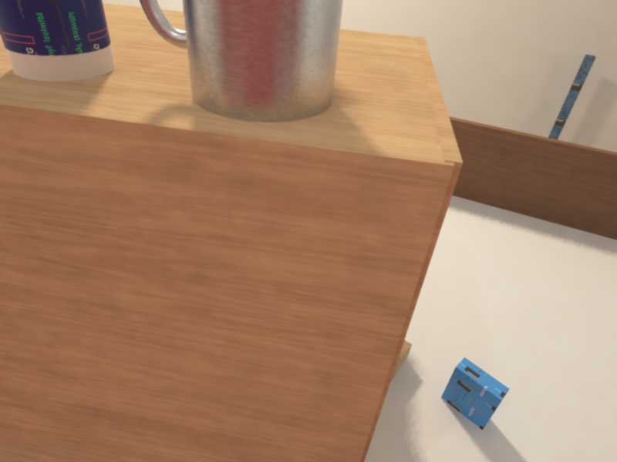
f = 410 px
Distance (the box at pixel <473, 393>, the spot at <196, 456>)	40.7 centimetres
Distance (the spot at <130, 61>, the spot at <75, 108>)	9.1 centimetres
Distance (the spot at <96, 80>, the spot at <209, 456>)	38.0 centimetres
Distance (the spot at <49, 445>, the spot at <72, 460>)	3.6 centimetres
